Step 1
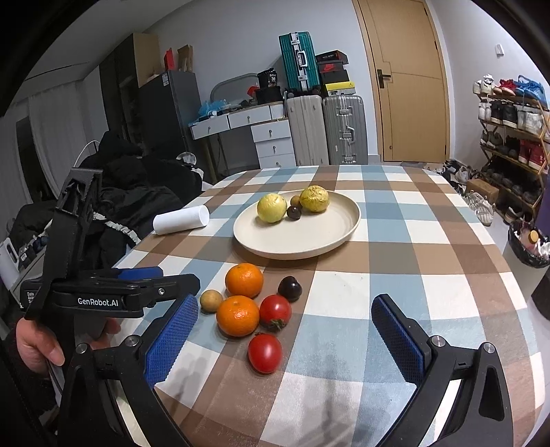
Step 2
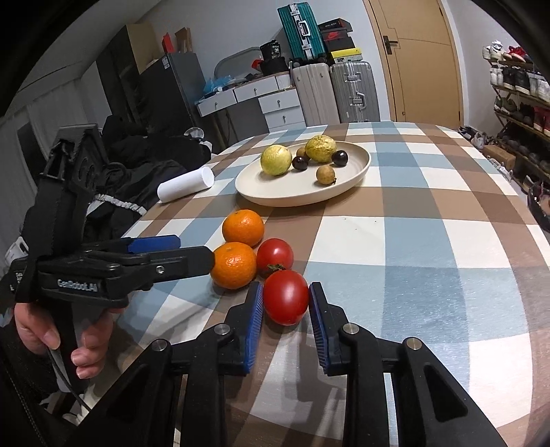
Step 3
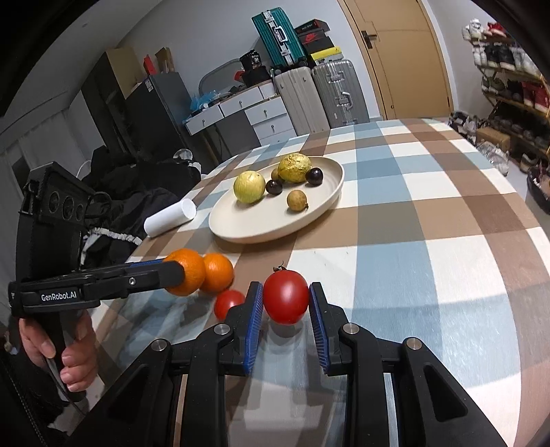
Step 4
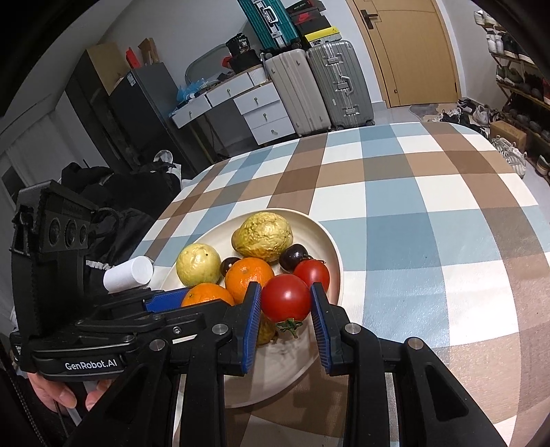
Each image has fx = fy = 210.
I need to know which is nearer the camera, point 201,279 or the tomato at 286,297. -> the tomato at 286,297
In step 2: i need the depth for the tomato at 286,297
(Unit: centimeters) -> about 11.5 cm
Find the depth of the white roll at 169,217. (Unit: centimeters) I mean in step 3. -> about 37.0 cm
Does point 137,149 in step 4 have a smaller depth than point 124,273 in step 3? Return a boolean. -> false
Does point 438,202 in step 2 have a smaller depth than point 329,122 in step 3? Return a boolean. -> true
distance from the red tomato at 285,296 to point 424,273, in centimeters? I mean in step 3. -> about 11.2 cm
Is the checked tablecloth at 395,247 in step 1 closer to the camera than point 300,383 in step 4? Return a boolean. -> false
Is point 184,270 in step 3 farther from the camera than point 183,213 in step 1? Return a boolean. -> false
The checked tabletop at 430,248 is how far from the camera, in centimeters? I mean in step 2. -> about 15.3 cm
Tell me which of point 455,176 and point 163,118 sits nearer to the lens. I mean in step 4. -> point 455,176
